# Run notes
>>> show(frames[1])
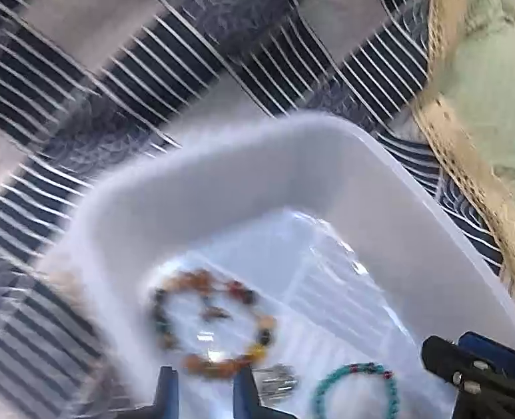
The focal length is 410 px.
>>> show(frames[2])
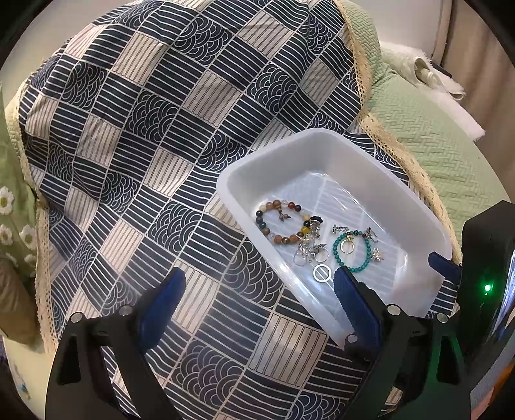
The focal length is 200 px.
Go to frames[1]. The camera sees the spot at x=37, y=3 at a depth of 22.4 centimetres.
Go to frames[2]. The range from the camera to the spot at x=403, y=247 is 23.8 centimetres.
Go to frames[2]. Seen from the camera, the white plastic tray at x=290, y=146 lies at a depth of 27.5 centimetres.
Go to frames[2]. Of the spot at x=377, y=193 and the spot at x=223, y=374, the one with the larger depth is the spot at x=377, y=193.
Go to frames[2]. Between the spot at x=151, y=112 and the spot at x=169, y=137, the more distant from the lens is the spot at x=169, y=137.
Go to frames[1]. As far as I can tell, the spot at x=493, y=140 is 34.4 centimetres from the camera.
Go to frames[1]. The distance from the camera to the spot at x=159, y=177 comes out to 22.1 centimetres.
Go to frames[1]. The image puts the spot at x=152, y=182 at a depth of 21.9 centimetres.
